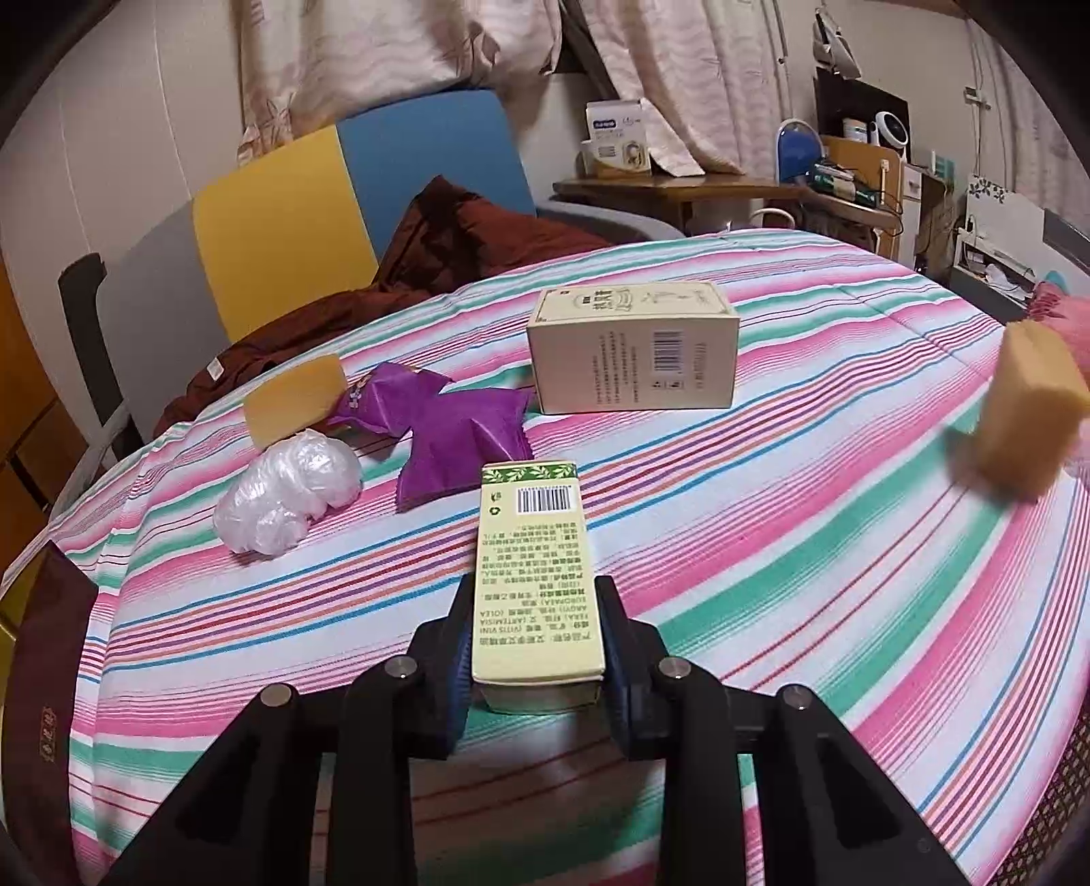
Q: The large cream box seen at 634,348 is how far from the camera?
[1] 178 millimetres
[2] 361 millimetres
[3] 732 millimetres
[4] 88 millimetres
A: 1
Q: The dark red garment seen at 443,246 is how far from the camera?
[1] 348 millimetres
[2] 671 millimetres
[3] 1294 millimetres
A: 2
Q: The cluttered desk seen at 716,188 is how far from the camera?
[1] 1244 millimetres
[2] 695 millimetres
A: 2
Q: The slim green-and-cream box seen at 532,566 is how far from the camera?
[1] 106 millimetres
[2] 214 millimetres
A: 1
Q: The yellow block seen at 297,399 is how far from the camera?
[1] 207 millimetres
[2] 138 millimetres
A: 1
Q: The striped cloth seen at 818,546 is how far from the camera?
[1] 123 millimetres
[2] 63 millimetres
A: 1
